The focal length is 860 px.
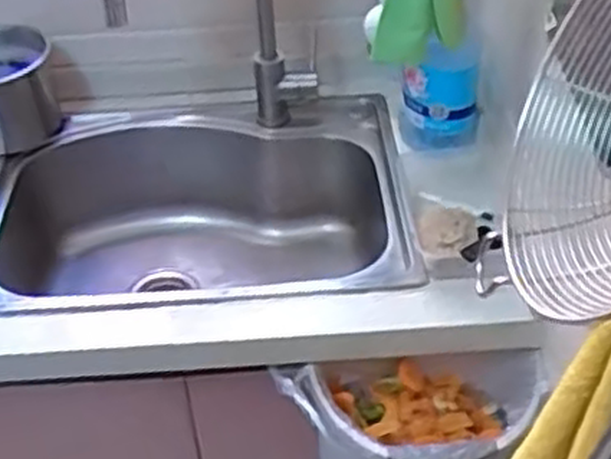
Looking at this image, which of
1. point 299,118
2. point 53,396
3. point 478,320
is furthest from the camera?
point 299,118

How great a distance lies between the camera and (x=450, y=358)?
108.6 cm

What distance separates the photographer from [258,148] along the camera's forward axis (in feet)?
4.27

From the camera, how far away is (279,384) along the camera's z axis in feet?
3.32

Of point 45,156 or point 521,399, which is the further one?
point 45,156

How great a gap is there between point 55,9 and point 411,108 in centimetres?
53.2

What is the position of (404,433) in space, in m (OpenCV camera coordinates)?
(0.114, 0.236, 0.991)

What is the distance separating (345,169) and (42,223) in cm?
48.1

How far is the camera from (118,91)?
4.322 ft

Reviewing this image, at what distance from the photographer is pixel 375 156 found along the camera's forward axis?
1.24 m

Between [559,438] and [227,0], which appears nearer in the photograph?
[559,438]

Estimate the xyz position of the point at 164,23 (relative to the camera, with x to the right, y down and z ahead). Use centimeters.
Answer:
(-20.3, -29.5, 124.2)

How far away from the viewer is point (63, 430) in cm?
114.9

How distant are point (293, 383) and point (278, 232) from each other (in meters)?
0.39

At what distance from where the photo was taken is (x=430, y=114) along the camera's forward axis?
1168 millimetres

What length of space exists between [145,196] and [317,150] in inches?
11.23

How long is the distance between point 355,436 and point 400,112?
482 millimetres

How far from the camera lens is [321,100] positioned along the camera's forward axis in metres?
1.31

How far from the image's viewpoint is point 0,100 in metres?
1.26

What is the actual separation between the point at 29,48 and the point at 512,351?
0.80 m

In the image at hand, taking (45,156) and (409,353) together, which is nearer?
(409,353)

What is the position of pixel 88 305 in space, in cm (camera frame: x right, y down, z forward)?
(-25.5, 8.9, 100.4)

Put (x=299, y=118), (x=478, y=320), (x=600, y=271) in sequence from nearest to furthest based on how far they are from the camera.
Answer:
(x=600, y=271) → (x=478, y=320) → (x=299, y=118)
